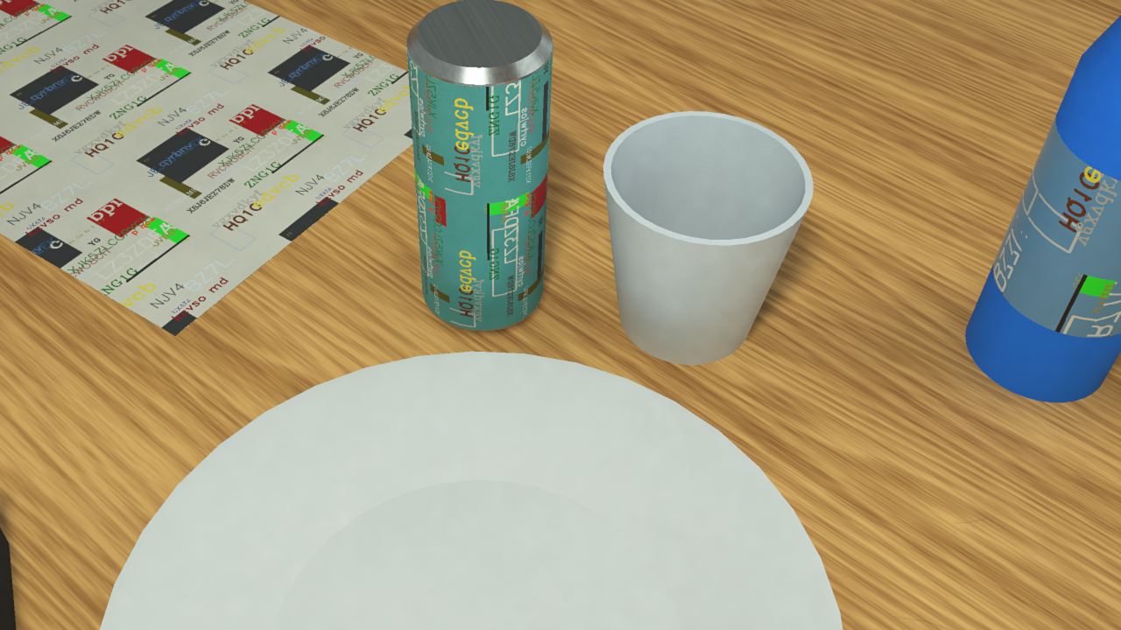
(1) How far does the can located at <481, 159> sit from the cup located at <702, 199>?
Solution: approx. 4.7 in
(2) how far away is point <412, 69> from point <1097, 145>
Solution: approx. 9.5 in
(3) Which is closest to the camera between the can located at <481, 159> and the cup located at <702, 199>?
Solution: the can
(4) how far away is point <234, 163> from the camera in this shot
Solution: approx. 22.6 in
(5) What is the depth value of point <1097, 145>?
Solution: approx. 16.0 in
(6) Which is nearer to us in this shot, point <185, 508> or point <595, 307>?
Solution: point <185, 508>
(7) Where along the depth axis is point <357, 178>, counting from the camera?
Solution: approx. 22.4 in
